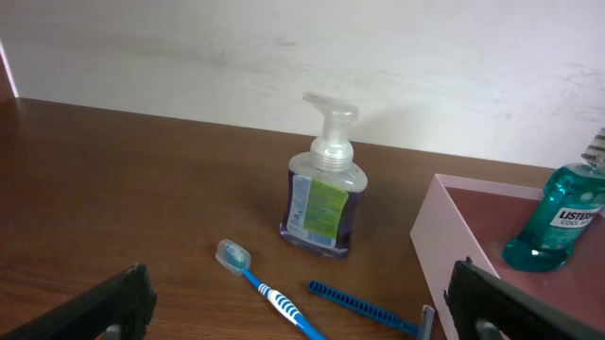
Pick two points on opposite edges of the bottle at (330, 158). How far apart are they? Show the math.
Physical size ~ 16.2 cm
Edge pixels: (311, 250), (343, 102)
Size in pixels = sqrt((343 - 311)**2 + (250 - 102)**2) = 151 px
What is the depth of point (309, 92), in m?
0.589
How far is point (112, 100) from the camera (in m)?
0.604
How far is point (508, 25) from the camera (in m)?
0.522
